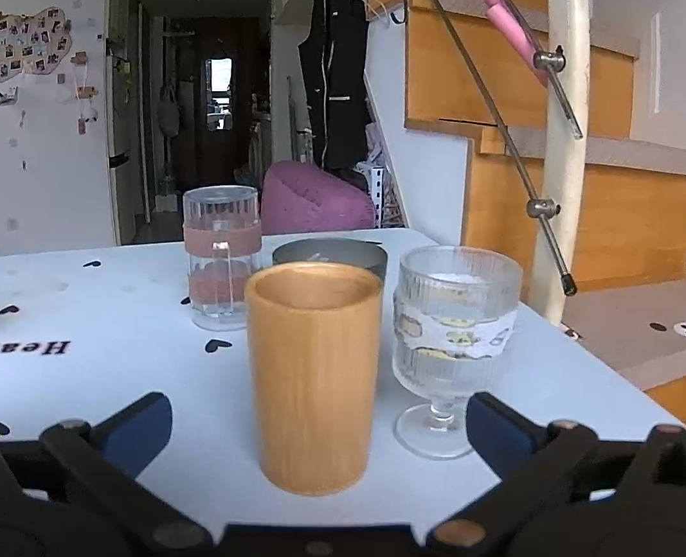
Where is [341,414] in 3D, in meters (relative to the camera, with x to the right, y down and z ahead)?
(-0.001, 0.069, 0.237)

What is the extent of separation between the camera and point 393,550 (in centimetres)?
5.4

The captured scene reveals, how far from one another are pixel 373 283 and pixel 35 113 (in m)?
3.061

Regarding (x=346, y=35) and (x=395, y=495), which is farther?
(x=346, y=35)

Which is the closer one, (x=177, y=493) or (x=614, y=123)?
(x=177, y=493)

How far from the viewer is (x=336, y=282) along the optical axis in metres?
0.262

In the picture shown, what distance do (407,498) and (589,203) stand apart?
609 millimetres

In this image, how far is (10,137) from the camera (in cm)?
239.6

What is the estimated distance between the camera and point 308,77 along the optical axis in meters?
1.307

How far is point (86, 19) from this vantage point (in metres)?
2.306

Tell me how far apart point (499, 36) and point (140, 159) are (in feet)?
11.121

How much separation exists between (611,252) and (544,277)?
0.984 ft

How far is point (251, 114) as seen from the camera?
4512 millimetres

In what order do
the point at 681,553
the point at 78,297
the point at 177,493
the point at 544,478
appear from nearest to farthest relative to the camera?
the point at 681,553
the point at 544,478
the point at 177,493
the point at 78,297

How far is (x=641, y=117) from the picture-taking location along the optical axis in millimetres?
893

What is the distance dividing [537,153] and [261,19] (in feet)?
14.580

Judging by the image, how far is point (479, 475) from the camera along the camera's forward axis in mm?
270

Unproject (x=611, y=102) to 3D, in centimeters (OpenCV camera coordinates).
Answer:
(60.3, -39.0, 89.6)

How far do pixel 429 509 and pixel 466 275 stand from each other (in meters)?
0.142

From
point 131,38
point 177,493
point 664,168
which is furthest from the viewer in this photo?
point 131,38

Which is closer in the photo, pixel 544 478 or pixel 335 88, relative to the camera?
pixel 544 478

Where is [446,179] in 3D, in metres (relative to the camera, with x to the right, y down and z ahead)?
(0.156, -0.148, 0.700)

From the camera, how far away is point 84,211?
2.689 m
